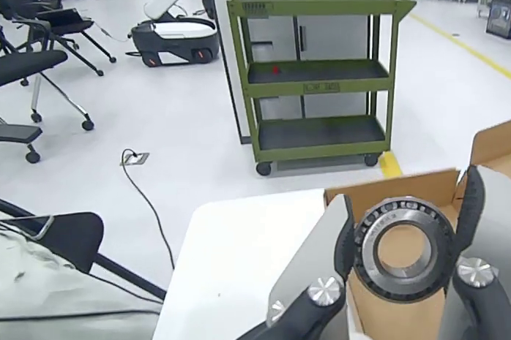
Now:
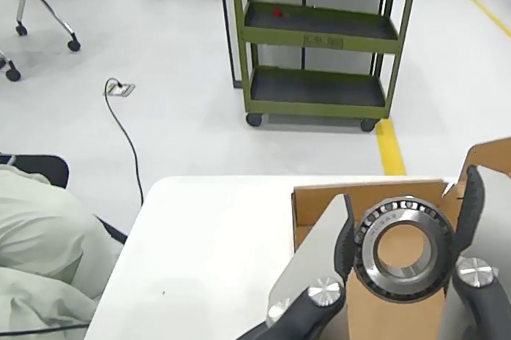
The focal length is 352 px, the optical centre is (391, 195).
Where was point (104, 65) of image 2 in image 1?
[118, 139]
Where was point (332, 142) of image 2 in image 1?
[339, 181]
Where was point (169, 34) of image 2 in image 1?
[175, 106]
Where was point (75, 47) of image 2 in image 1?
[88, 127]
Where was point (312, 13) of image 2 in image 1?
[307, 66]
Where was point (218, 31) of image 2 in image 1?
[221, 96]
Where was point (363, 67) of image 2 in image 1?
[360, 108]
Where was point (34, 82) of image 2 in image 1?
[53, 161]
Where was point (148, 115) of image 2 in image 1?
[164, 179]
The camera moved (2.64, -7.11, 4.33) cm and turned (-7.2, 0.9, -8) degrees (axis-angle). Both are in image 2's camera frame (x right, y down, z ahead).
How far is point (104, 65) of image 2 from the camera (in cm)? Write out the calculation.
Match in image 1: (118, 139)
Lens distortion: too large to triangulate
Depth ~ 175.1 cm
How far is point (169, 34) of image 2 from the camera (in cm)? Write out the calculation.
Match in image 1: (175, 106)
Lens distortion: too large to triangulate
Depth ~ 208.6 cm
